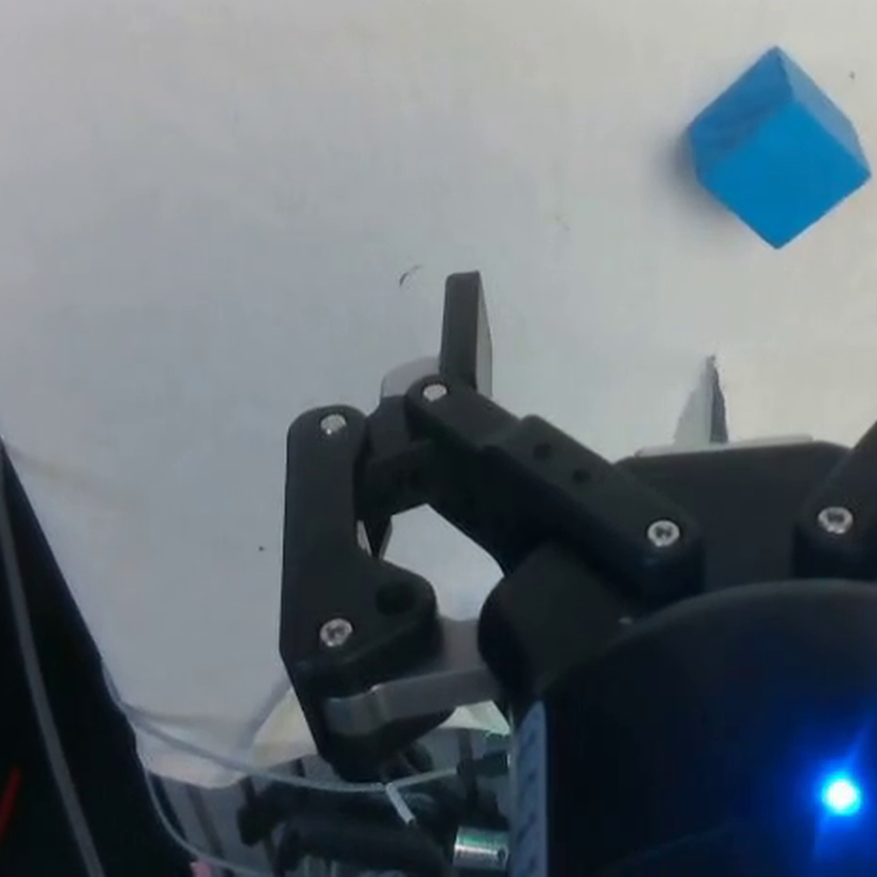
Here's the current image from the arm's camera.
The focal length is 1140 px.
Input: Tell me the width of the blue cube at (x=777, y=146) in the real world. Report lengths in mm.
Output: 62
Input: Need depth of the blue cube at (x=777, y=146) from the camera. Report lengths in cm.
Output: 44
